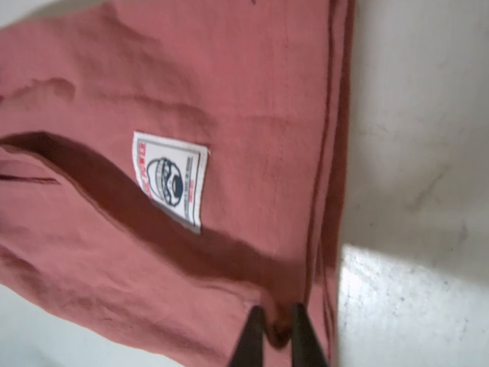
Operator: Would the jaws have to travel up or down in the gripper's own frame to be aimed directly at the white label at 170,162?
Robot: Up.
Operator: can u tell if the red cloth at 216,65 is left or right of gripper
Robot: Left.
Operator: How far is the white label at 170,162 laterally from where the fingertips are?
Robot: Left 5.0cm.
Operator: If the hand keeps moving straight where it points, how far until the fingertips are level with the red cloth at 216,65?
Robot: 5.4cm.
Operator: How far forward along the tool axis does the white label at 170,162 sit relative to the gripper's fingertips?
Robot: 5.2cm.
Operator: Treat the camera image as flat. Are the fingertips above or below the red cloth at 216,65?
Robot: Below.
